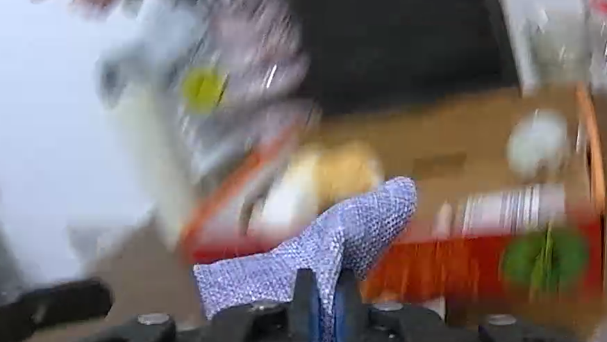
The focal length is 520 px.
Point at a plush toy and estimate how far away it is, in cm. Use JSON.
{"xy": [316, 177], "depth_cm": 51.1}
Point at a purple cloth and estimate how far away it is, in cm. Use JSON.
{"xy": [358, 227], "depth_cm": 15.1}
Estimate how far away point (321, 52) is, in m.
0.654
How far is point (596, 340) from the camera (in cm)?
25.9
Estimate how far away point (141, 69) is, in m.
0.527
